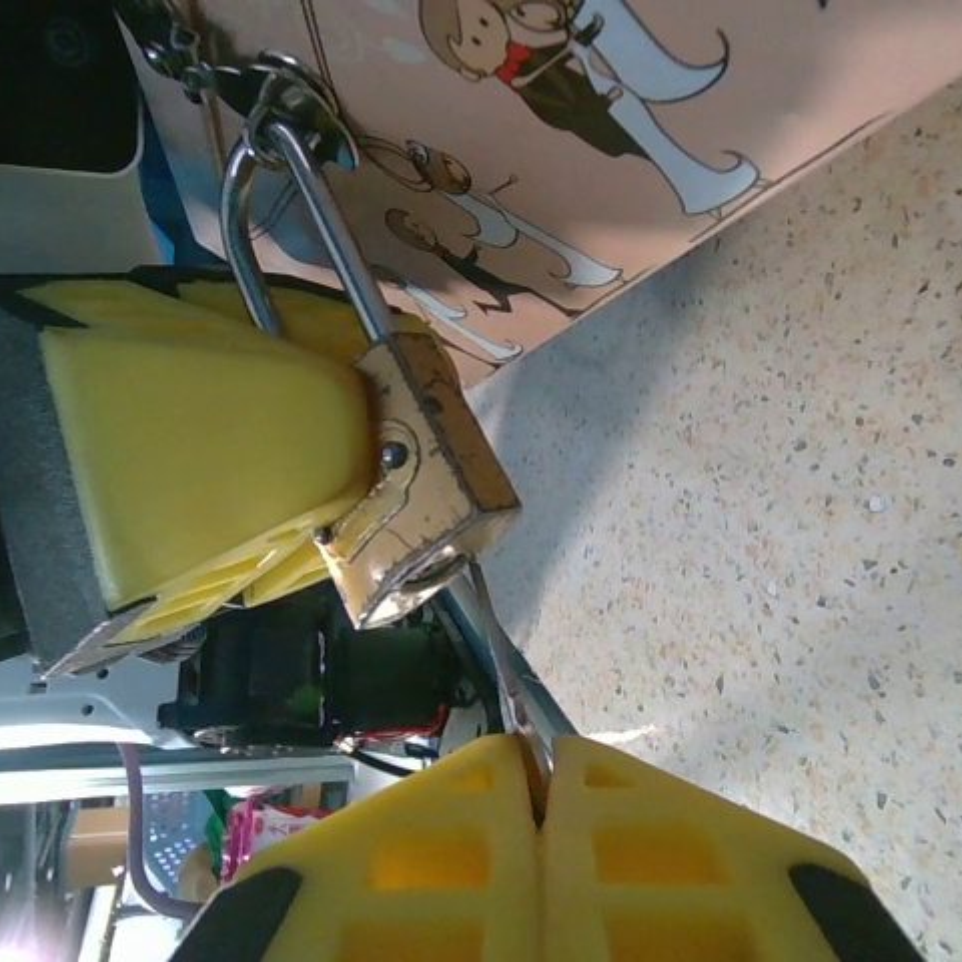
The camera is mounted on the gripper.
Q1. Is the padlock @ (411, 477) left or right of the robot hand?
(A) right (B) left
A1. B

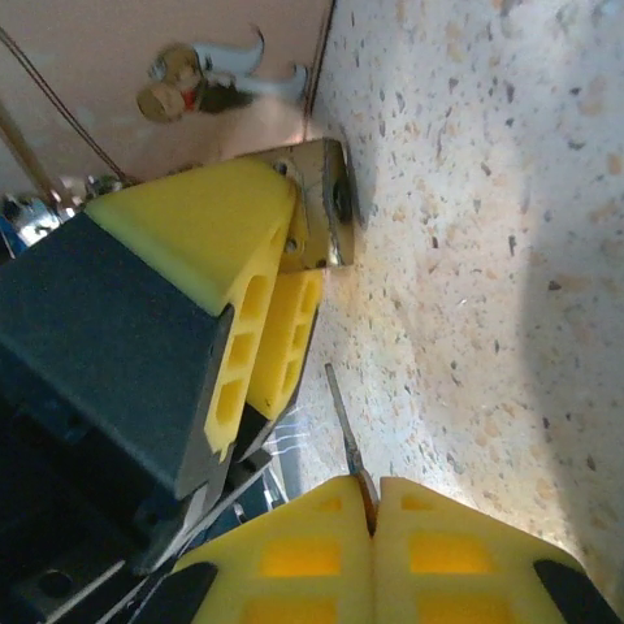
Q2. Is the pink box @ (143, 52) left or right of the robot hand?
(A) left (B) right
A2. A

